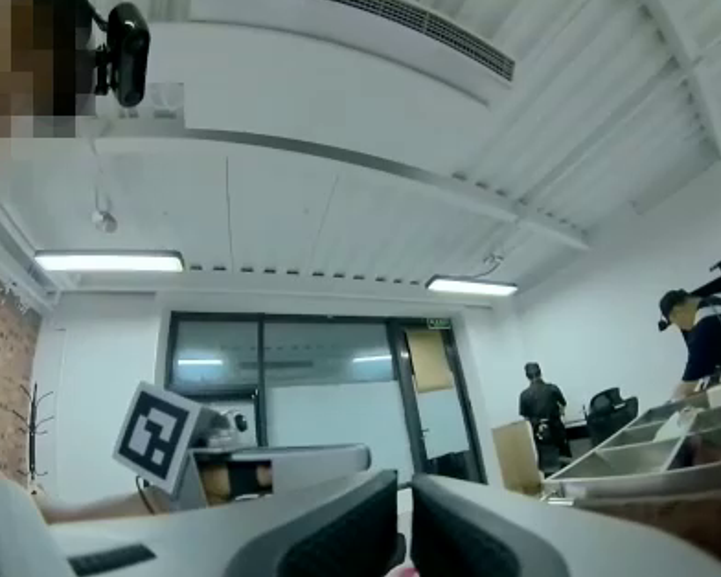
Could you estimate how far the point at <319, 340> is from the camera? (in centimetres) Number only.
329.0
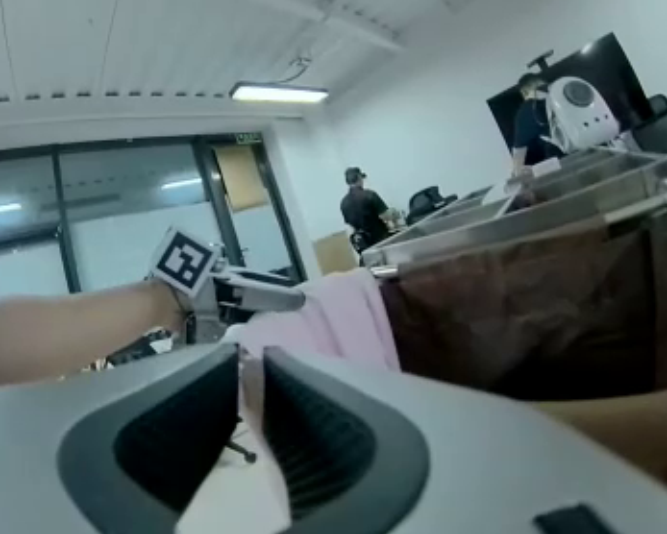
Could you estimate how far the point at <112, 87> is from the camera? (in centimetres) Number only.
175.1
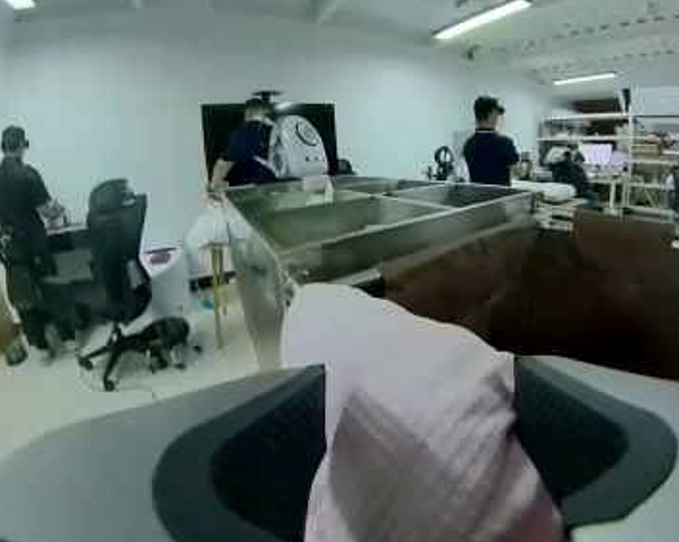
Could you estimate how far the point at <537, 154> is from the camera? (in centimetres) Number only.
476.6
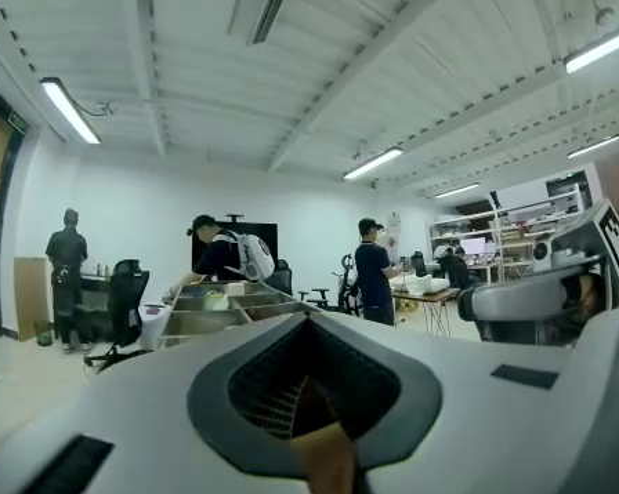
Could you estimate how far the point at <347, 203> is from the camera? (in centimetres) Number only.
457.1
